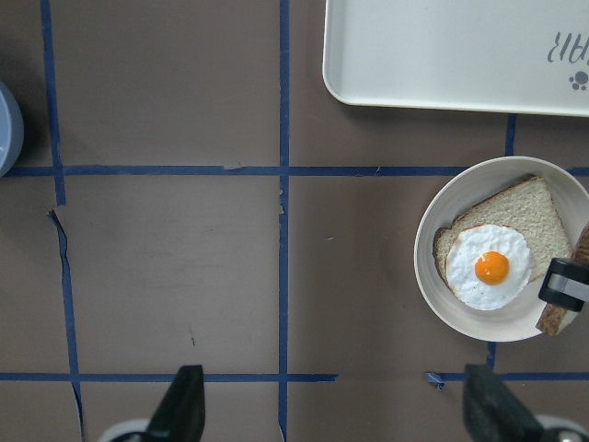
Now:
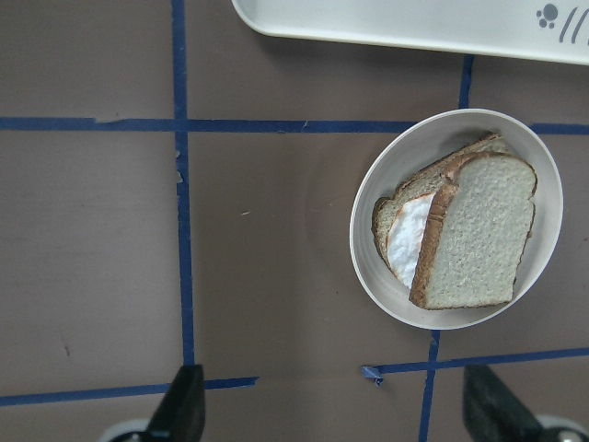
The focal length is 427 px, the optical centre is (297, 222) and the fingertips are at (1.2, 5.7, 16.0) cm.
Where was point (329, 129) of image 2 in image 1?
[397, 173]
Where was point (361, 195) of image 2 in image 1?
[423, 225]
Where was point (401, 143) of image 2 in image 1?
[456, 183]
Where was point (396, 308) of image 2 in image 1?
[455, 322]
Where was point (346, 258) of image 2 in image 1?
[412, 277]
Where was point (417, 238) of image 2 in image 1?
[471, 261]
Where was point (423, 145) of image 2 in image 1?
[475, 185]
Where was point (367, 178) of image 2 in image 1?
[428, 211]
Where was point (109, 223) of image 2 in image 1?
[229, 243]
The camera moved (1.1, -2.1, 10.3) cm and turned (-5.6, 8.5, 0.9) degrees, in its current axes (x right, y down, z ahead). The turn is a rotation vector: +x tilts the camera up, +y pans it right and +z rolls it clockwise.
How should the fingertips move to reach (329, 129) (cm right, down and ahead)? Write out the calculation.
Match in image 1: (397, 173)
Lens distortion: small
With the camera's turn undone = (397, 173) rotated by (5.6, -8.5, -0.9) degrees = (332, 131)
Parallax in x = 332 - 329 = 3 px, too small to triangulate
Depth by eye ≈ 36.1 cm
Right of the camera = (x - centre x) · depth / focal length = (329 - 297) · 36.1 / 427 = 2.7 cm
Down from the camera = (y - centre y) · depth / focal length = (129 - 222) · 36.1 / 427 = -7.9 cm
Offset = (right, down, depth) - fingertips = (2.7, -7.9, 36.1) - (1.2, 5.7, 16.0) = (1.5, -13.6, 20.1) cm
Would the fingertips close on that exact spot? no
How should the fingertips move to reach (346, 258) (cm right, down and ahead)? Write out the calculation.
Match in image 1: (412, 277)
Lens distortion: small
With the camera's turn undone = (412, 277) rotated by (5.6, -8.5, -0.9) degrees = (346, 233)
Parallax in y = 233 - 258 = -25 px
Pixels from centre = 233 - 222 = 11 px
Depth = (focal length · move down - pixels from centre · move ahead) / parallax = (427 · (-2.1) - 11 · 10.3) / (-25) = (-896.7 - 113.3) / (-25) = -1010 / (-25) = 40.4 cm
Right of the camera = (x - centre x) · depth / focal length = (346 - 297) · 40.4 / 427 = 4.6 cm
Down from the camera = (y - centre y) · depth / focal length = (258 - 222) · 40.4 / 427 = 3.4 cm
Offset = (right, down, depth) - fingertips = (4.6, 3.4, 40.4) - (1.2, 5.7, 16.0) = (3.4, -2.3, 24.4) cm
Would the fingertips close on that exact spot? no
